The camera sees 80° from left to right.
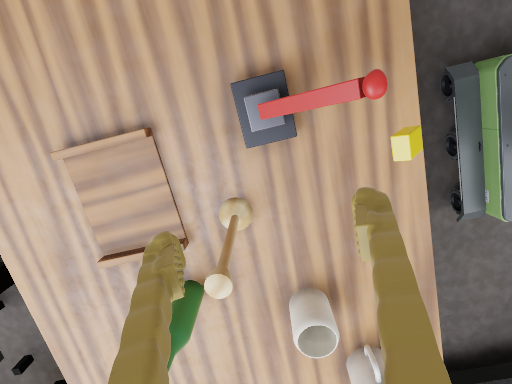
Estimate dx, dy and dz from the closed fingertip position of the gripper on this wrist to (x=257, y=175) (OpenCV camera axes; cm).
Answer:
(-0.3, -5.3, 40.6)

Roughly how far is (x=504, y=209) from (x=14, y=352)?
7.920 feet

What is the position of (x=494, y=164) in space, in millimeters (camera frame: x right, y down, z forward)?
(864, -100, 1095)

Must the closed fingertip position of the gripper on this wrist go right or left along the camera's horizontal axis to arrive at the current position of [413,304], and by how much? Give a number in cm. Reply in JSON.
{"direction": "right", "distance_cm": 3.6}

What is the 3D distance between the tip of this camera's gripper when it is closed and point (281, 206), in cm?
42.5

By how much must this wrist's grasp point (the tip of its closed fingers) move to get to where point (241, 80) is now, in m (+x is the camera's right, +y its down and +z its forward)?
(-0.029, -0.202, 0.318)

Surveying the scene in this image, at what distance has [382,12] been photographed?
0.498 m

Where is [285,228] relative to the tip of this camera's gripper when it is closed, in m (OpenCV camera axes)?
(0.054, 0.052, 0.435)

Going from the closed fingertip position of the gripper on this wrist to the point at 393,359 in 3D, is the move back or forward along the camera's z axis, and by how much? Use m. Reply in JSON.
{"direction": "back", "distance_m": 0.106}

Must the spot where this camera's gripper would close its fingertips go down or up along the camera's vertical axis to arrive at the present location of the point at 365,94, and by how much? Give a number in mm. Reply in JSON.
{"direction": "up", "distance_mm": 135}

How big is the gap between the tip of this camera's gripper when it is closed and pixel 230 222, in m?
0.370

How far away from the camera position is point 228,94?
21.22 inches

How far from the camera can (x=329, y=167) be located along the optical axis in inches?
22.49

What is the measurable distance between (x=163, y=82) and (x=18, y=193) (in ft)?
1.213

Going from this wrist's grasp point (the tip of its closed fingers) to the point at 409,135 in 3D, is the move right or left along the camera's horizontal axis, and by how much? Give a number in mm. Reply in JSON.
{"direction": "right", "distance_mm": 161}

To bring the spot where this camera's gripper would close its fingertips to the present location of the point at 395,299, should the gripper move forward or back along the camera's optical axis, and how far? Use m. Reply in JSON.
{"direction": "back", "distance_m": 0.089}

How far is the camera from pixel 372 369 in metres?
0.619

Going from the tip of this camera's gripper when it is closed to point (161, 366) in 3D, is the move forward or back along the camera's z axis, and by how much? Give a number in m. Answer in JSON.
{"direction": "back", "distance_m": 0.085}

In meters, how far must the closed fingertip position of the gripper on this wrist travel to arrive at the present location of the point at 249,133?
0.362

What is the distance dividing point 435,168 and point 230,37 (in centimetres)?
115.7
